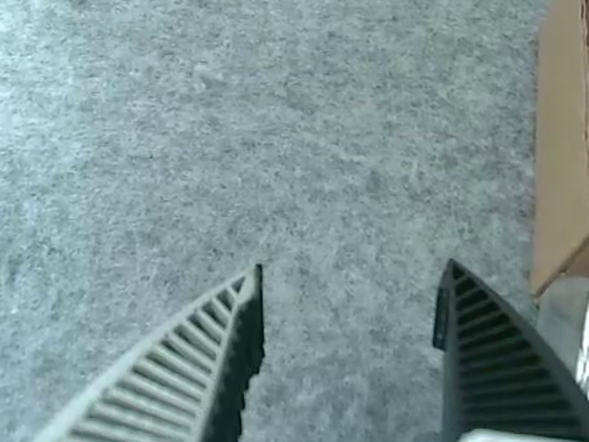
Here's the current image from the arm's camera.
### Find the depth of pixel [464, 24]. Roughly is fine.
Close to 26 centimetres.

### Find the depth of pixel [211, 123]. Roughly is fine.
Close to 24 centimetres.

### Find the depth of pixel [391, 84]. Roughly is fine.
Close to 25 centimetres.

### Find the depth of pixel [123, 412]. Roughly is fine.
Close to 9 centimetres.

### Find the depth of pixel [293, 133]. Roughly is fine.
Close to 23 centimetres.

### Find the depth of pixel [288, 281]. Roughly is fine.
Close to 21 centimetres.

